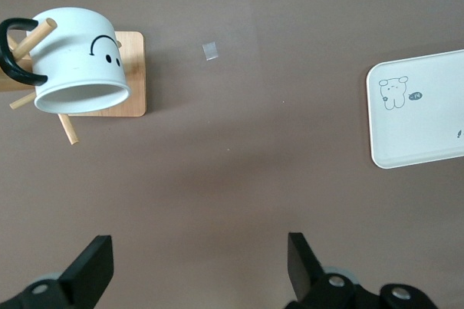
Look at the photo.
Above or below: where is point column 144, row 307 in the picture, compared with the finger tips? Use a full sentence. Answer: In the picture, point column 144, row 307 is below the finger tips.
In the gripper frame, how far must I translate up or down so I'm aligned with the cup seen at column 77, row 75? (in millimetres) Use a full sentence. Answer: The up/down offset of the cup seen at column 77, row 75 from the tool axis, in the gripper's own frame, is 101 millimetres up.
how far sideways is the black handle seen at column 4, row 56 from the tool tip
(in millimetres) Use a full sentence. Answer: In the left-right direction, the black handle seen at column 4, row 56 is displaced from the claw by 168 millimetres to the left.
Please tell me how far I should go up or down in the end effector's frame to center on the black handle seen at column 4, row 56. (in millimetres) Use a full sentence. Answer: The TCP, moving up or down in the gripper frame to center on the black handle seen at column 4, row 56, needs to go 114 millimetres up.
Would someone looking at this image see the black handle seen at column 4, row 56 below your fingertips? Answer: No.
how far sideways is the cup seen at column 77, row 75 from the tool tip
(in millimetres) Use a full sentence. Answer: In the left-right direction, the cup seen at column 77, row 75 is displaced from the claw by 123 millimetres to the left.
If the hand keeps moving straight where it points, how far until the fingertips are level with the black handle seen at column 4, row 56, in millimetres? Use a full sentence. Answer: The remaining forward travel before the fingers are even with the black handle seen at column 4, row 56 is 89 millimetres.
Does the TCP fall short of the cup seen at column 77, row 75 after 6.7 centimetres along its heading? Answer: yes
